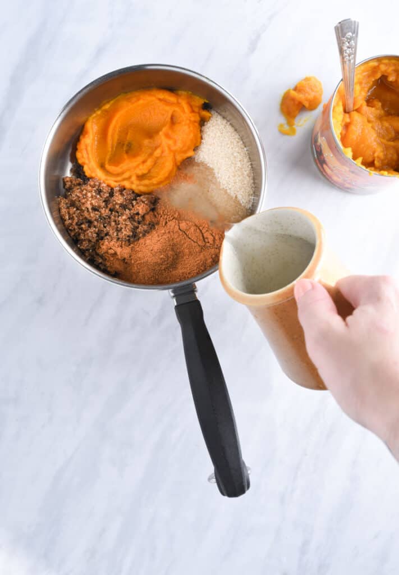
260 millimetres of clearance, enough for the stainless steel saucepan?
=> yes
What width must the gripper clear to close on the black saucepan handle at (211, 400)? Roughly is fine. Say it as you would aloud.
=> twenty-five millimetres
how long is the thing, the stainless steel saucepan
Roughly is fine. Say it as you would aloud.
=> three hundred thirty-seven millimetres
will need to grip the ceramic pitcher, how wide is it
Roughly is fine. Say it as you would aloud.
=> eighty-two millimetres
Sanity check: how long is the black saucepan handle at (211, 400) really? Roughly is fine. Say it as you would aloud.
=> one hundred forty-eight millimetres
